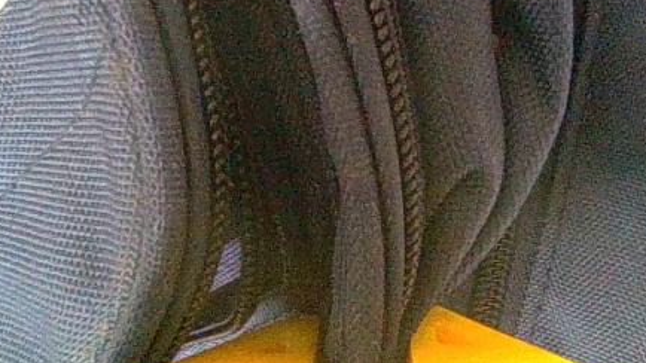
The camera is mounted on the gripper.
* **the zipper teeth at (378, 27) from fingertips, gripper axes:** right: 0 in, then up: 2 in, then forward: 0 in
